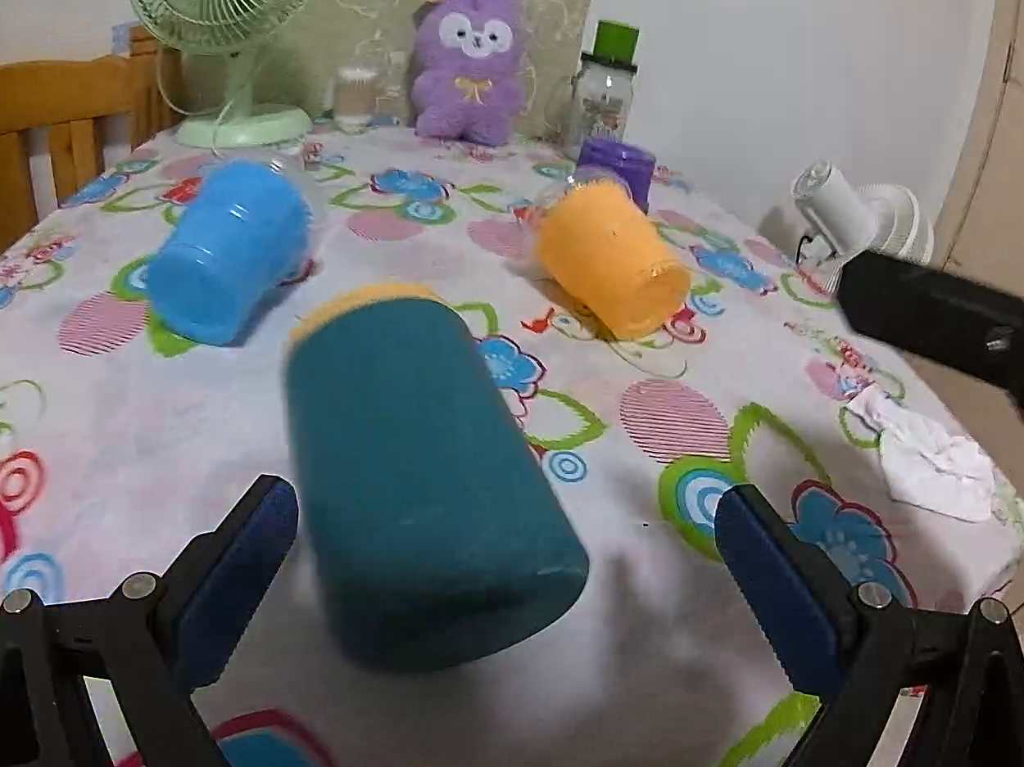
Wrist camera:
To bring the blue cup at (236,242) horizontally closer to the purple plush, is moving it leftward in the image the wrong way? Yes.
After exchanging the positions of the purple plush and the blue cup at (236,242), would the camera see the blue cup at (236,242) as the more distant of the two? Yes.
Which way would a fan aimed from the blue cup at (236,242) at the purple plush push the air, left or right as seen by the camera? Right.
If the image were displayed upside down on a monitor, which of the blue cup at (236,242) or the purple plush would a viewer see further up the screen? The blue cup.
